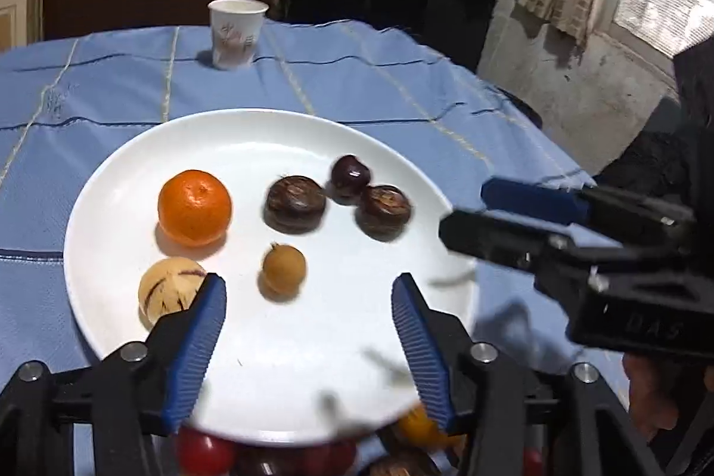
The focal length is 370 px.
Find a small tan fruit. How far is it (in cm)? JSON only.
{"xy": [283, 270], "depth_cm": 19.4}
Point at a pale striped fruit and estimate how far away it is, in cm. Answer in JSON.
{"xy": [167, 287], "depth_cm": 16.4}
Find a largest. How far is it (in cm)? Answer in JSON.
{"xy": [295, 204], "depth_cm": 24.1}
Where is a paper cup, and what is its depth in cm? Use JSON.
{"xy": [236, 34], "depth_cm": 41.1}
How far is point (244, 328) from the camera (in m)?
0.191
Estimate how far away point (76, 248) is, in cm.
17.2
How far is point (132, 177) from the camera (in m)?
0.235
